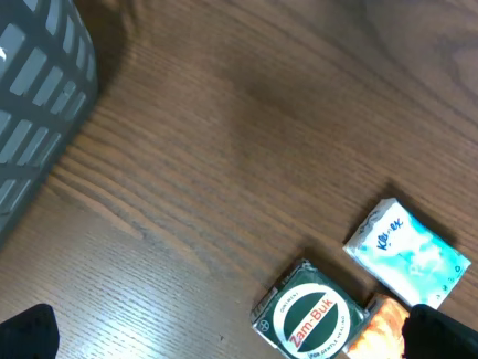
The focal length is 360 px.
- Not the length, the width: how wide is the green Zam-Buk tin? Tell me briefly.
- Roughly 0.065 m.
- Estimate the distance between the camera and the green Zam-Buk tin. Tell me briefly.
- Roughly 0.260 m.
